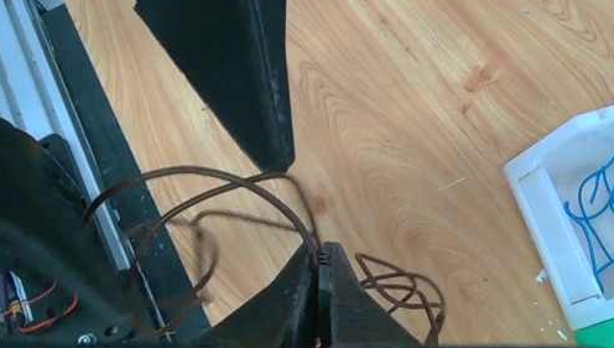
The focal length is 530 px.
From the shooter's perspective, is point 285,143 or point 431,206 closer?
point 285,143

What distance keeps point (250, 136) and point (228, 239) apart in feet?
0.907

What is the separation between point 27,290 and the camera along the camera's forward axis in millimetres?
429

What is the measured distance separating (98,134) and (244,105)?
39.4 centimetres

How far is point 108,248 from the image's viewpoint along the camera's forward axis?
441mm

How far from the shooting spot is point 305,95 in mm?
461

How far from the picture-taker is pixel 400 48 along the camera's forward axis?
461mm

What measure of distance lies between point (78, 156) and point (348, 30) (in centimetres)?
26.4

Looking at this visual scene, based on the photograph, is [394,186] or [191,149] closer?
[394,186]

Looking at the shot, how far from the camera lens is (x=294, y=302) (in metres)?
0.097

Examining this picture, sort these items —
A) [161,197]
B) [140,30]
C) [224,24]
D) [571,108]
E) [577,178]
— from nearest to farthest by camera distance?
1. [224,24]
2. [577,178]
3. [571,108]
4. [161,197]
5. [140,30]

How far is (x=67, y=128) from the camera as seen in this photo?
497 millimetres

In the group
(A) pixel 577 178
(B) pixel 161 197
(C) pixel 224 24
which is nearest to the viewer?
(C) pixel 224 24

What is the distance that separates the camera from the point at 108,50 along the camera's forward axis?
52.3cm

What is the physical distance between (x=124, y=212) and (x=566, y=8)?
0.420m

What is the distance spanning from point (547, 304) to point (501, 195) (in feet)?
0.280

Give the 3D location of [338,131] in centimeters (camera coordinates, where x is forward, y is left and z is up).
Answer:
(44.1, -2.7, 3.5)

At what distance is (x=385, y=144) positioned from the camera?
429mm

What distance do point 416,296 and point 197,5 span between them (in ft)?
0.966

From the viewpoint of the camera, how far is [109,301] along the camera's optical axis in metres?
0.124

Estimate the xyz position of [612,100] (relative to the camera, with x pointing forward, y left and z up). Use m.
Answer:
(0.406, -0.243, 0.058)

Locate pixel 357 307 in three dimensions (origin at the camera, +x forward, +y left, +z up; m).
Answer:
(0.094, -0.009, -0.024)

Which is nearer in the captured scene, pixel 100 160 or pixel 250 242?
pixel 250 242
